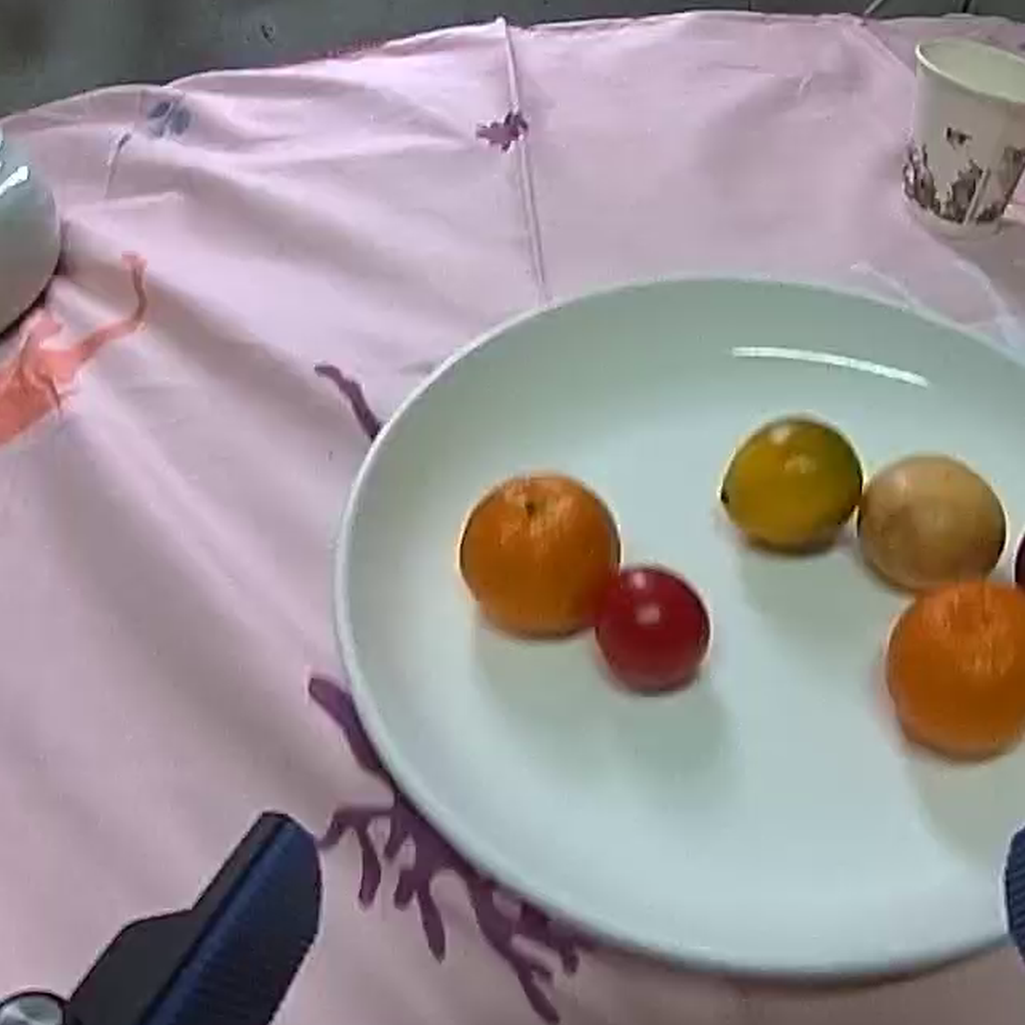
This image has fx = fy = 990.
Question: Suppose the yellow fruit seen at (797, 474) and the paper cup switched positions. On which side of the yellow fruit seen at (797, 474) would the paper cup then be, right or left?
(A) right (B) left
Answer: B

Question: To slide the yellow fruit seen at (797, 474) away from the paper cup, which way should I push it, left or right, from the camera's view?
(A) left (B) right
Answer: A

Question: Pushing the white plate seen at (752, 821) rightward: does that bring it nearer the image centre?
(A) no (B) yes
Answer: A

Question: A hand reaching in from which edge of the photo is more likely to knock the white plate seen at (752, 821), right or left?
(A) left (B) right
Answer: B

